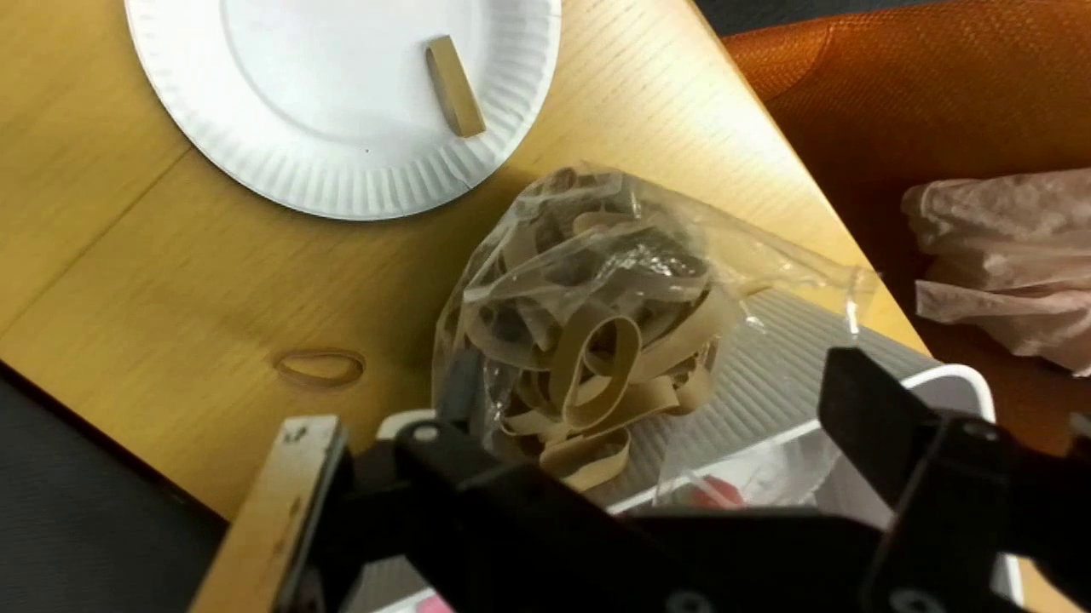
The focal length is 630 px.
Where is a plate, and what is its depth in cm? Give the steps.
Pixel: (290, 79)
Edges: (167, 110), (539, 110)
Size in pixels = 539 - 167 = 372 px
Physical size ≈ 20.1 cm
Depth = focal length * physical size / size in pixels = 630 * 20.1 / 372 = 34.0 cm
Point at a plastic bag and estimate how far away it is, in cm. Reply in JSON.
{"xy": [615, 273], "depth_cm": 23.6}
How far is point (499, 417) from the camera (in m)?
0.26
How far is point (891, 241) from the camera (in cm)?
63.2
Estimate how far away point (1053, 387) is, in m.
0.55
